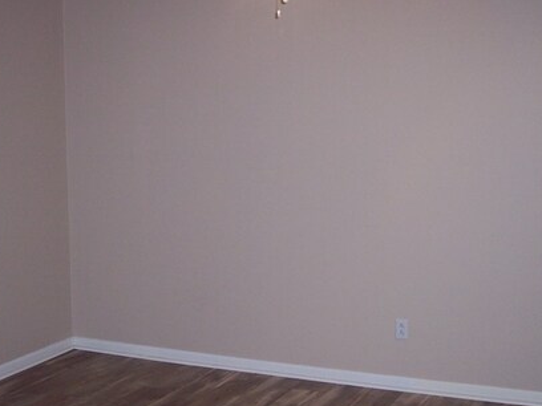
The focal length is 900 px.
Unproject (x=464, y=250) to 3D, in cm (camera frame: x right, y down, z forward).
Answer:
(95, 23, 444)

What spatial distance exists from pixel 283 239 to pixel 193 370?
91 centimetres

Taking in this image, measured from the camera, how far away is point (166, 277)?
5116 millimetres

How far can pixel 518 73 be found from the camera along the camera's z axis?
14.0 feet

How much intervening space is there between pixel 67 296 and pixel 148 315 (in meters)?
0.53

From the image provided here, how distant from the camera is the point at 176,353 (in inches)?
202

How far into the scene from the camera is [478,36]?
170 inches

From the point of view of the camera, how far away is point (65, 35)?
5178 mm

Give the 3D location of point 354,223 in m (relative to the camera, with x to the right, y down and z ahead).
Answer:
(0.43, 0.11, 4.64)

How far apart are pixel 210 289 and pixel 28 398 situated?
1.13 m

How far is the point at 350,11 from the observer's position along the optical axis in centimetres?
453

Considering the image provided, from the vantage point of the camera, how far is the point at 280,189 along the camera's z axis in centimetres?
479

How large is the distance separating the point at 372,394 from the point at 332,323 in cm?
43

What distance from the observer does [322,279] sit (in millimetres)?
4752

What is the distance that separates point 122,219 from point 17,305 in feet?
2.48

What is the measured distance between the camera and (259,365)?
195 inches

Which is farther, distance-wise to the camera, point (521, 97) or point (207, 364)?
point (207, 364)

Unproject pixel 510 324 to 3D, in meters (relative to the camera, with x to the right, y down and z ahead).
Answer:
(1.16, 0.59, 4.40)

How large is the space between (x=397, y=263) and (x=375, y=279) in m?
0.15
